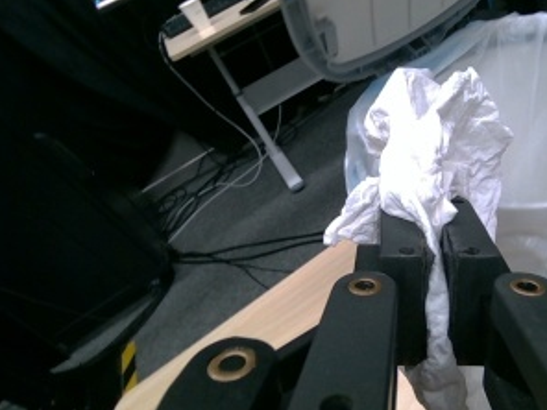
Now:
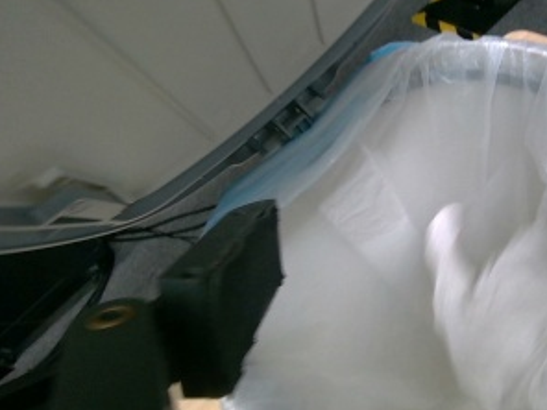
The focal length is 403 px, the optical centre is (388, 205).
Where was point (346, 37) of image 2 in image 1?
[456, 7]
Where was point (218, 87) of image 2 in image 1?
[392, 8]
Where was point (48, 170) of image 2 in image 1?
[326, 11]
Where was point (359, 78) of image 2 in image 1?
[459, 33]
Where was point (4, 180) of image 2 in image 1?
[316, 3]
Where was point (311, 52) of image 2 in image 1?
[436, 10]
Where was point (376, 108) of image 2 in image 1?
[468, 49]
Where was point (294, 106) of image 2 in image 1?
[420, 42]
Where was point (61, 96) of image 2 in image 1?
out of view
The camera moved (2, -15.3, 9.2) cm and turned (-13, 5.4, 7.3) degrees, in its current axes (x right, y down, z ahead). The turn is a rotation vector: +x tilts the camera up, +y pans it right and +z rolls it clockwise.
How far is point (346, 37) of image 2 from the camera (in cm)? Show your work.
Same point in image 1: (456, 7)
Lens distortion: small
Without the rotation = (456, 7) rotated by (13, -5.4, -7.3) degrees = (389, -126)
Parallax in y = -126 - 37 = -163 px
Pixels from centre = -126 - 205 = -331 px
Depth = (focal length · move down - pixels from centre · move ahead) / parallax = (403 · (-15.3) - (-331) · 9.2) / (-163) = (-6165.9 - (-3045.2)) / (-163) = -3120.7 / (-163) = 19.1 cm
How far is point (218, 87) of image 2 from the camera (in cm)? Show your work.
Same point in image 1: (392, 8)
Lens distortion: small
Without the rotation = (392, 8) rotated by (13, -5.4, -7.3) degrees = (316, -120)
Parallax in y = -120 - 87 = -207 px
Pixels from centre = -120 - 205 = -325 px
Depth = (focal length · move down - pixels from centre · move ahead) / parallax = (403 · (-15.3) - (-325) · 9.2) / (-207) = (-6165.9 - (-2990)) / (-207) = -3175.9 / (-207) = 15.3 cm
